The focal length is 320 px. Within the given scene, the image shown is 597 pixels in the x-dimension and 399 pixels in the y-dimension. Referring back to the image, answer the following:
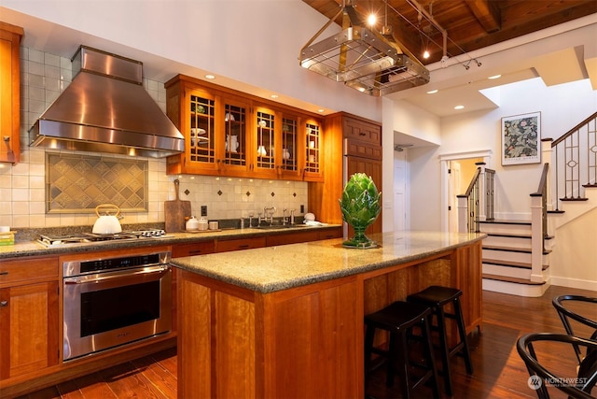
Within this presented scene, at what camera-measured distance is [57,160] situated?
2.72 meters

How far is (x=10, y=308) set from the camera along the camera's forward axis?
2.05 meters

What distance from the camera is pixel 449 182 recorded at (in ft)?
22.6

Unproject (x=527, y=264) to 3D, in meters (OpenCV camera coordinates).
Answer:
(3.26, 0.93, 4.56)

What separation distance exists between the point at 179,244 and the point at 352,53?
2117 millimetres

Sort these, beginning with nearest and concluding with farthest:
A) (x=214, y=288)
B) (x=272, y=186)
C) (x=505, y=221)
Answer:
(x=214, y=288) < (x=272, y=186) < (x=505, y=221)

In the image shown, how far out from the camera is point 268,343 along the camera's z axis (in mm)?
1229

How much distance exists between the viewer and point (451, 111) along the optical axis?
21.2ft

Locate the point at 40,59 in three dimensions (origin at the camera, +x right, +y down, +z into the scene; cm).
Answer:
(-213, -116, 265)

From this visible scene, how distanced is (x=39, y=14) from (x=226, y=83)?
4.96 feet

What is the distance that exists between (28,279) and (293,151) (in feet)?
9.70

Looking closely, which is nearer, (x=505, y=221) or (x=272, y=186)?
(x=272, y=186)

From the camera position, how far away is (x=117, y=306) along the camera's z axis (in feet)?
8.15

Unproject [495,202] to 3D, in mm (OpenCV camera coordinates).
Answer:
(3844, 55, 6250)

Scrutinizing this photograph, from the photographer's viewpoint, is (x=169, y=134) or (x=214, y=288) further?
(x=169, y=134)

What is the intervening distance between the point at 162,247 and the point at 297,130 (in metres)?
2.32

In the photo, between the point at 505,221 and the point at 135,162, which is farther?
the point at 505,221

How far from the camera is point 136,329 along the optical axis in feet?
8.45

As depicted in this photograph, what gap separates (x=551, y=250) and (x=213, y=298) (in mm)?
5585

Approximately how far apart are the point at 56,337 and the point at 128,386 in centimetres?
60

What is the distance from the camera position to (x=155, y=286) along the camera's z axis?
268cm

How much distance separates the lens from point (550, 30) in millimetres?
3336

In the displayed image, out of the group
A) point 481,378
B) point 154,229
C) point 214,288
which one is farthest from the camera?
point 154,229
